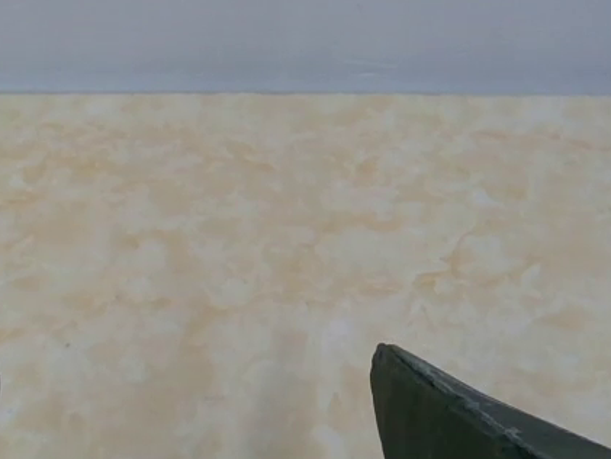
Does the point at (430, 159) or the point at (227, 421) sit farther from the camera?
the point at (430, 159)
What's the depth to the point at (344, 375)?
38 centimeters
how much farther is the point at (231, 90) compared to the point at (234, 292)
13 centimeters
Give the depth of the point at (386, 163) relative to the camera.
48 centimeters
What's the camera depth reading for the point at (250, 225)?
45 centimeters
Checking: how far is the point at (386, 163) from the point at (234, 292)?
15 centimeters
